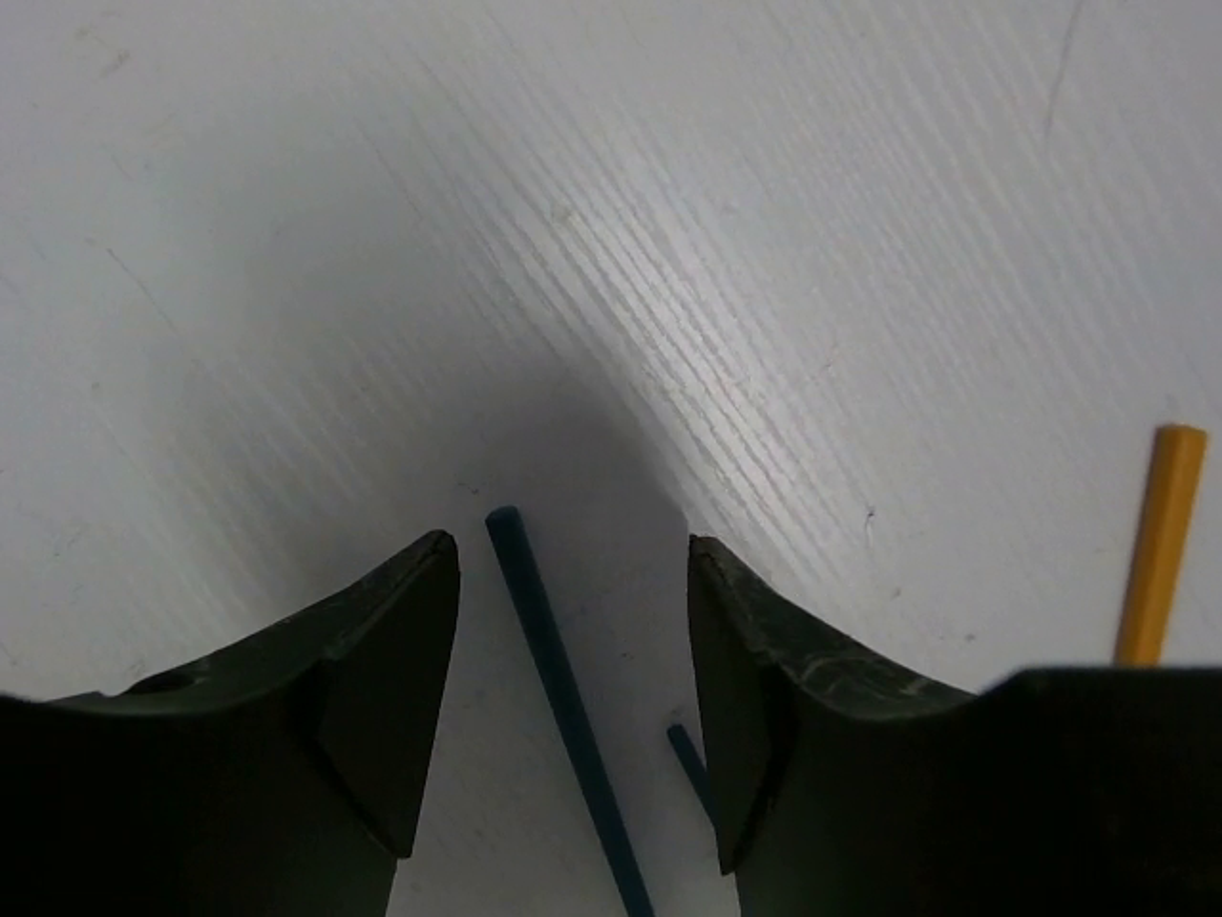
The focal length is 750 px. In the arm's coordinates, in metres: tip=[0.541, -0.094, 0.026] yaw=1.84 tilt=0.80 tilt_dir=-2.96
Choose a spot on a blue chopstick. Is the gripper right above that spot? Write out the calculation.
Blue chopstick: pixel (547, 650)
Where the gripper would land: (567, 539)
Gap right in the image ≈ -0.005 m
Gap up in the image ≈ -0.025 m
Image right, in the arm's axes = (cos(yaw), sin(yaw)) = (cos(1.84), sin(1.84)) = (-0.266, 0.964)
Image up, in the arm's axes = (-sin(yaw), cos(yaw)) = (-0.964, -0.266)
Move = gap right × image right + gap up × image up = -0.005 × (-0.266, 0.964) + (-0.025) × (-0.964, -0.266) = (0.025, 0.002) m
Target = tip + move = (0.541, -0.094) + (0.025, 0.002) = (0.566, -0.092) m
Distance to move = √(0.025² + 0.002²) = 0.025 m
Lined up (within 0.02 m)? 0.025 ≥ 0.02, so no
